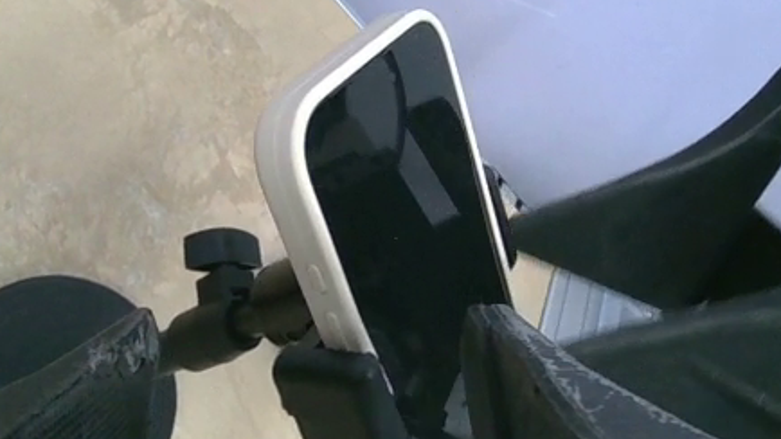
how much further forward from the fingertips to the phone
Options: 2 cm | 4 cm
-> 4 cm
